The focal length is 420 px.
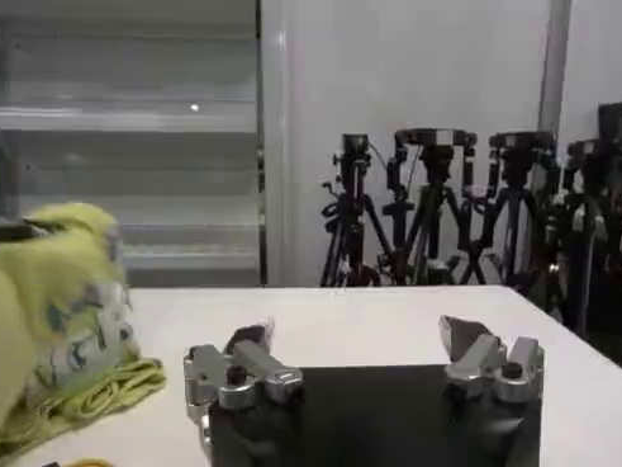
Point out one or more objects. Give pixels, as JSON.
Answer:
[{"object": "shirt", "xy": [29, 330]}]

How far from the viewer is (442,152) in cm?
126.6

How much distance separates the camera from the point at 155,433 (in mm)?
351

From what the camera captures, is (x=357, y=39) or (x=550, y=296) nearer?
(x=550, y=296)

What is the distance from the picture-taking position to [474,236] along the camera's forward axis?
1.43 m

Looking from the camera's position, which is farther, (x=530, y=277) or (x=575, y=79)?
(x=575, y=79)

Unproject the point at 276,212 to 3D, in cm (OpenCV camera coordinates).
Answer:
(-8.5, -5.3, 109.4)

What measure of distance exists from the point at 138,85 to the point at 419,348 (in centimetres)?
140.3

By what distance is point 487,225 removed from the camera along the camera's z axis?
4.585 feet

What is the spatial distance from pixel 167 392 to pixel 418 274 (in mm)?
986

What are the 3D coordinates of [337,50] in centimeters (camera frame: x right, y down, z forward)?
(10.6, -70.7, 163.0)

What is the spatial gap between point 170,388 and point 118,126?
2.988 feet

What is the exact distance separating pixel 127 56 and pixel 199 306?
1199mm

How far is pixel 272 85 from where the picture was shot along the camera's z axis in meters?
1.03

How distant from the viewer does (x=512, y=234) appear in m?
1.28

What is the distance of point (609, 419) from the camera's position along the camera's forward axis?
0.34 m

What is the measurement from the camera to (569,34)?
5.291 feet

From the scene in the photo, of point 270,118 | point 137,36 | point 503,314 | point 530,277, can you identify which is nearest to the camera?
point 503,314
